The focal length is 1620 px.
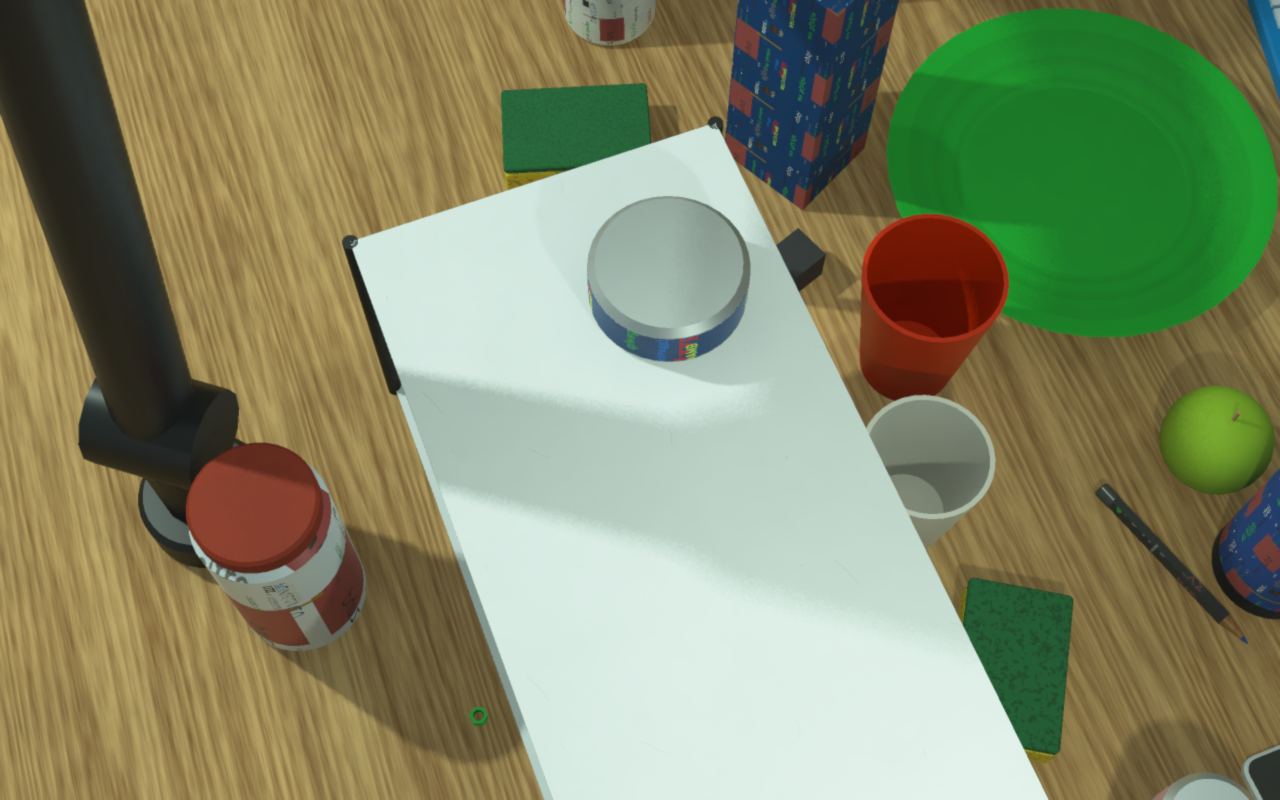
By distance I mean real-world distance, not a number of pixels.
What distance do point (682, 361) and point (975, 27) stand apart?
44.0 cm

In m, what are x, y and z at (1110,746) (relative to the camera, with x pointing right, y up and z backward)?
(0.278, -0.205, -0.954)

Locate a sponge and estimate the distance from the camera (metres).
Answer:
[569, 128], 1.103 metres

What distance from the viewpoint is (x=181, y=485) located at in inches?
34.58

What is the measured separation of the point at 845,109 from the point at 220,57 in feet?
1.49

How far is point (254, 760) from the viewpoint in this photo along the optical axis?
3.108 feet

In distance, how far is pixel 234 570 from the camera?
2.779 feet

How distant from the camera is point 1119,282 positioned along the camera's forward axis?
1.08 meters

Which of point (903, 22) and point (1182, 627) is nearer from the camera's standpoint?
point (1182, 627)

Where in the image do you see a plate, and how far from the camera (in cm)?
(1089, 167), 111.9 cm

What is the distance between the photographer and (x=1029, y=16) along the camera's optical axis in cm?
115.2

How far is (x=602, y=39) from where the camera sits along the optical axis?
3.787ft

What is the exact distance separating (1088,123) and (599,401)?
0.49 meters

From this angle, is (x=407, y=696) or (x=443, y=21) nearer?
(x=407, y=696)

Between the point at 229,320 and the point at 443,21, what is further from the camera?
the point at 443,21

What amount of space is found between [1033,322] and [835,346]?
0.421 feet

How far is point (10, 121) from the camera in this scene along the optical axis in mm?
677

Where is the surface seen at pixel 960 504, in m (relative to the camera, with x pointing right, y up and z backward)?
(0.193, -0.063, -0.974)

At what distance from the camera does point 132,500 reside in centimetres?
101.6
